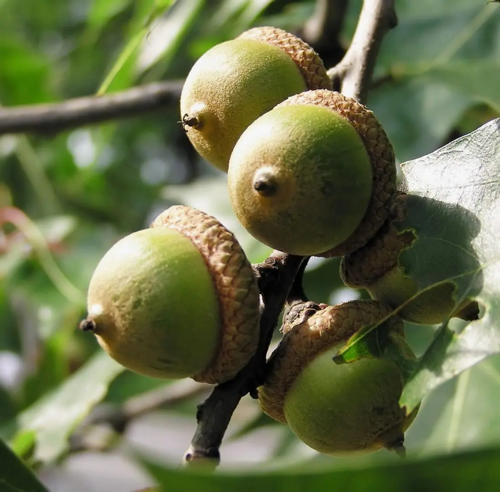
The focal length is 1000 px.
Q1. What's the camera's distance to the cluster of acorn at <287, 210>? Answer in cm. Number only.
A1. 12

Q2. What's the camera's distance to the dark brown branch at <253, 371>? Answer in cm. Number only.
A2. 13

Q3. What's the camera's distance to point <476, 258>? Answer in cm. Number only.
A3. 12

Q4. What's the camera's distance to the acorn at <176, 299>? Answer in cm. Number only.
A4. 12

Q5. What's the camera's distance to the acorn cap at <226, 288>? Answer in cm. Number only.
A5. 12

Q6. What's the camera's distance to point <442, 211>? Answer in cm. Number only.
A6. 13

